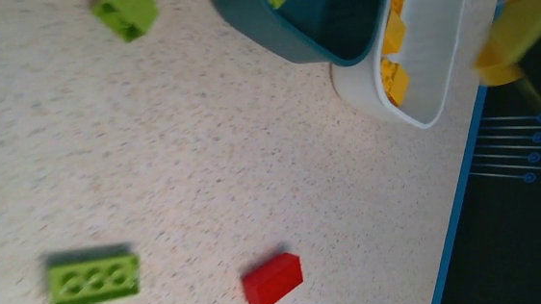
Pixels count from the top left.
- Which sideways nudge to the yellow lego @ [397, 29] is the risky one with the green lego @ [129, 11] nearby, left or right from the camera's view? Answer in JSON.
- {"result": "left"}
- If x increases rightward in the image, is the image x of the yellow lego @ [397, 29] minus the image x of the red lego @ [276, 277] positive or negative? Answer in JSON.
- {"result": "positive"}
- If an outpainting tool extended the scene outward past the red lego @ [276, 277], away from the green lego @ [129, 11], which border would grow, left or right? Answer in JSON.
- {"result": "right"}
